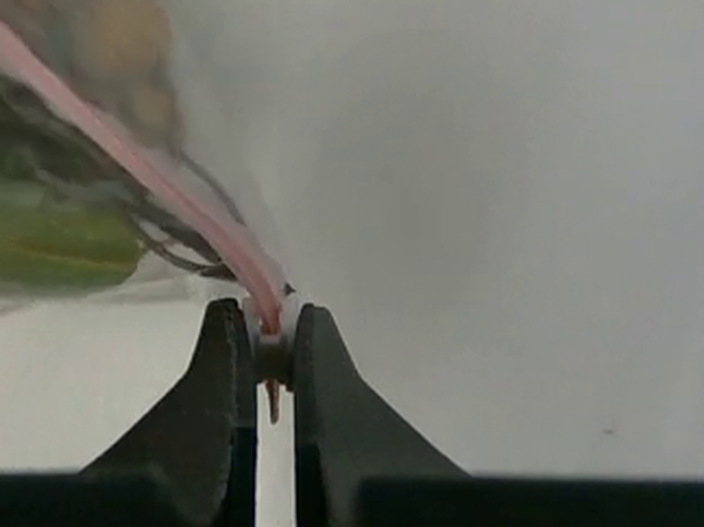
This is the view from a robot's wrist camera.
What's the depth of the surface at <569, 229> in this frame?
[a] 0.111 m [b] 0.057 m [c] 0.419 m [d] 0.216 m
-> [c] 0.419 m
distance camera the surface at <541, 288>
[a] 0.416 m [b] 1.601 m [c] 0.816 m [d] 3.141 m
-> [a] 0.416 m
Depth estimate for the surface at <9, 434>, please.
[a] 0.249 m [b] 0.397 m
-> [b] 0.397 m
